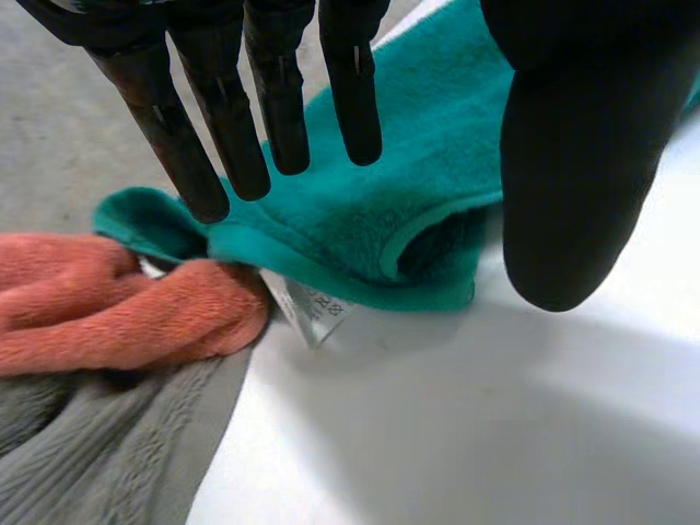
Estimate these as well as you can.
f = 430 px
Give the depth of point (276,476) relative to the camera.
Around 148 millimeters.
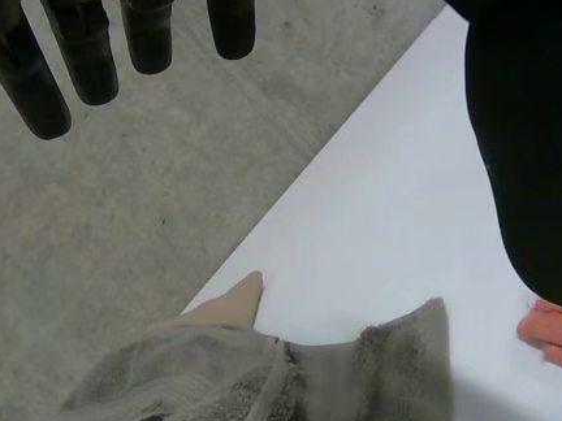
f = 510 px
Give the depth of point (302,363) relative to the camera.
Around 334 millimeters.
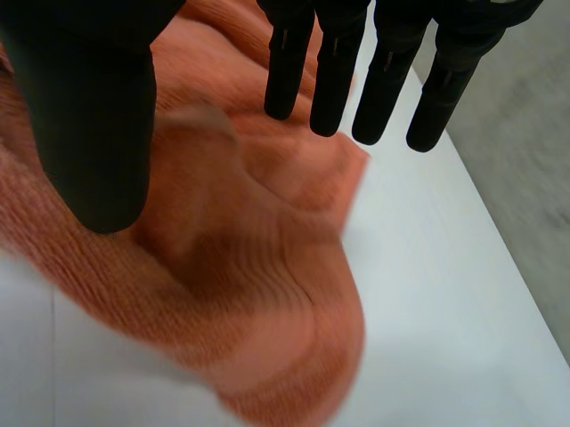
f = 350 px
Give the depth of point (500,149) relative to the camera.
Around 511 millimeters.
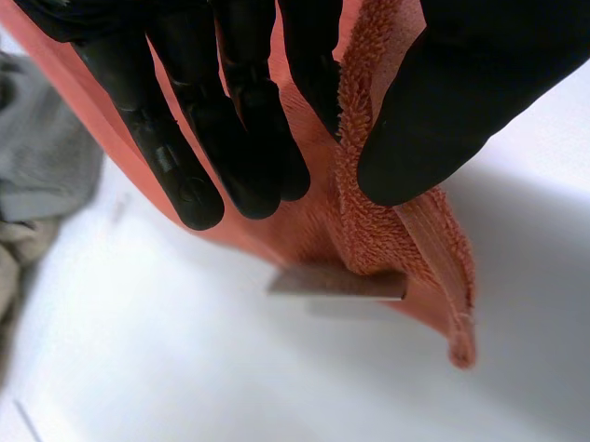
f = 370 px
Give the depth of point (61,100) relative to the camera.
Around 308 millimeters.
